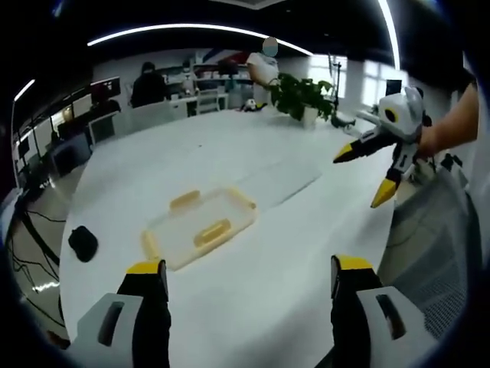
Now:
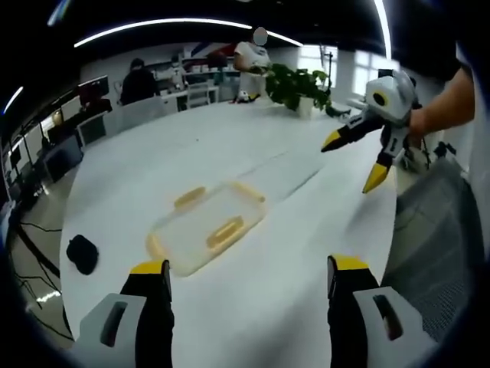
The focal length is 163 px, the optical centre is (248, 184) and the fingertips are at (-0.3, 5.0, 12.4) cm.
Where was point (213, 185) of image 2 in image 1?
[209, 189]
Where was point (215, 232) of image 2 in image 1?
[202, 232]
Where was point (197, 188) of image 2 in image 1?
[192, 192]
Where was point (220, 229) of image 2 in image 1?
[207, 230]
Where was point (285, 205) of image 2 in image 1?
[276, 211]
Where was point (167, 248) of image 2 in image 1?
[160, 245]
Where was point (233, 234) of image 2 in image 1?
[220, 236]
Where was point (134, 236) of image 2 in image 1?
[131, 232]
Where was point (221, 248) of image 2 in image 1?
[209, 247]
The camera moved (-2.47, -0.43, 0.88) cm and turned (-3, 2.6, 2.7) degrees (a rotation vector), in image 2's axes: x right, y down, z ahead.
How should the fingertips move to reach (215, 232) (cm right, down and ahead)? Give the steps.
Match in image 1: (202, 232)
Lens distortion: too large to triangulate
Depth ≈ 19.1 cm
Right of the camera ≈ -4.1 cm
Down from the camera ≈ 5.9 cm
Offset = (right, down, depth) - fingertips = (-4.1, 5.9, 19.1) - (-0.3, 5.0, 12.4) = (-3.8, 0.9, 6.7) cm
If I closed now, would that point be between the fingertips? no
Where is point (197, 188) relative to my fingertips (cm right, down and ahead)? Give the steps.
Match in image 1: (192, 192)
Lens distortion: too large to triangulate
Depth ≈ 25.6 cm
Right of the camera ≈ -8.3 cm
Down from the camera ≈ 0.7 cm
Offset = (right, down, depth) - fingertips = (-8.3, 0.7, 25.6) - (-0.3, 5.0, 12.4) = (-8.0, -4.3, 13.2) cm
If I closed now, would that point be between the fingertips? no
